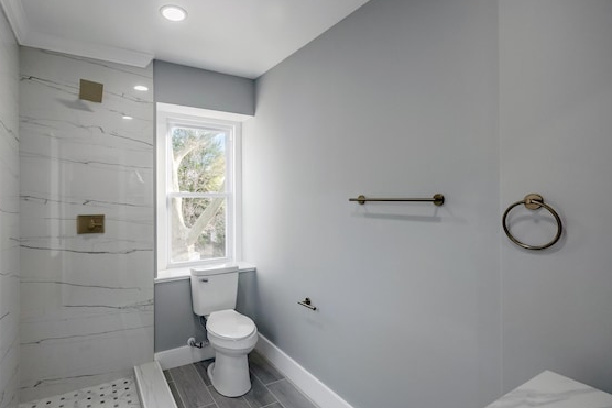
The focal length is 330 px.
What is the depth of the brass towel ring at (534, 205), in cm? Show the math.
Endpoints: (518, 200), (547, 249)
True span ≈ 19.1 cm
Span in pixels = √((547 − 518)² + (249 − 200)²) = 57 px
Depth = focal length × true span / span in pixels = 330 × 19.1 / 57 = 110.6 cm
